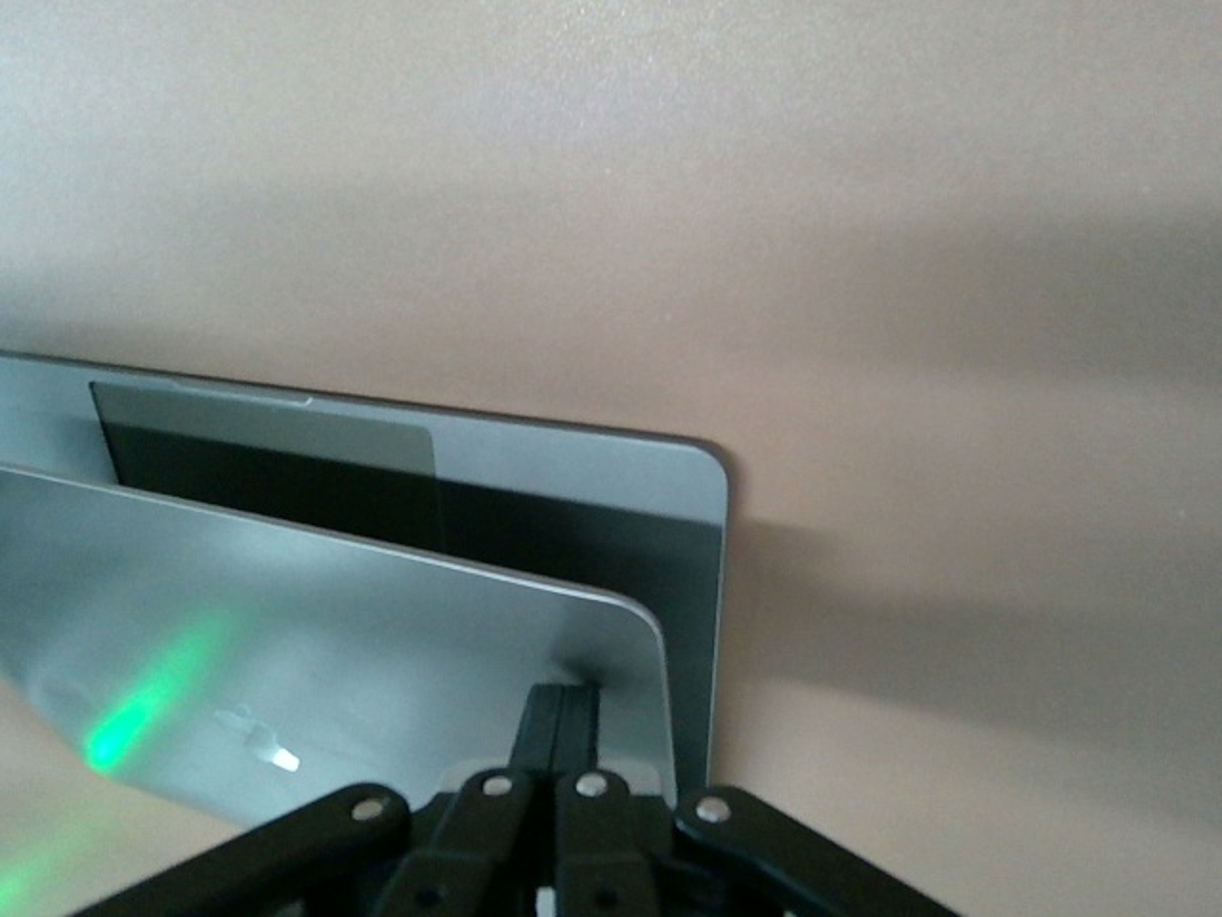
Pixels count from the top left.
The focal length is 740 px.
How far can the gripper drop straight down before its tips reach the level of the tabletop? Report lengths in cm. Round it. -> 6 centimetres
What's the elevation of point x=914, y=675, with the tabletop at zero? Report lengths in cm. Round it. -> 0 centimetres
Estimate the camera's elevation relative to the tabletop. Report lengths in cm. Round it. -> 17 centimetres
